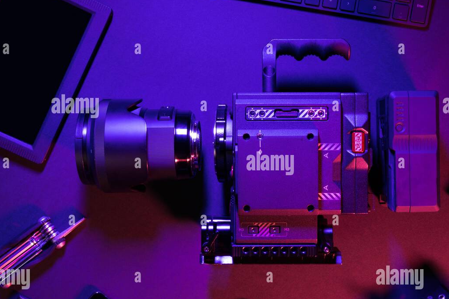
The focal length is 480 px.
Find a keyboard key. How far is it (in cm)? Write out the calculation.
Position in the image: (374, 8)
Endpoints: (358, 5), (390, 10)
Span in pixels = √((390 − 358)² + (10 − 5)²) = 32 px
Physical span ≈ 3.6 cm
Depth = focal length × physical span / span in pixels = 480 × 3.6 / 32 = 54.0 cm
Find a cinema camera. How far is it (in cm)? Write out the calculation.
Position in the image: (313, 164)
Endpoints: (202, 222), (435, 104)
Span in pixels = √((435 − 202)² + (222 − 104)²) = 261 px
Physical span ≈ 24.0 cm
Depth = focal length × physical span / span in pixels = 480 × 24.0 / 261 = 44.1 cm
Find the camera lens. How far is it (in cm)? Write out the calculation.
Position in the image: (135, 145)
Endpoints: (76, 149), (199, 142)
Span in pixels = √((199 − 76)² + (149 − 142)²) = 123 px
Physical span ≈ 11.7 cm
Depth = focal length × physical span / span in pixels = 480 × 11.7 / 123 = 45.7 cm
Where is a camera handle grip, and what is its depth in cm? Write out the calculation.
Position in the image: (298, 55)
Endpoints: (262, 65), (345, 41)
Span in pixels = √((345 − 262)² + (65 − 41)²) = 86 px
Physical span ≈ 8.5 cm
Depth = focal length × physical span / span in pixels = 480 × 8.5 / 86 = 47.4 cm
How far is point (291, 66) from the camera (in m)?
0.53
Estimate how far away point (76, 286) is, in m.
0.53
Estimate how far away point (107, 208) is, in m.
0.53
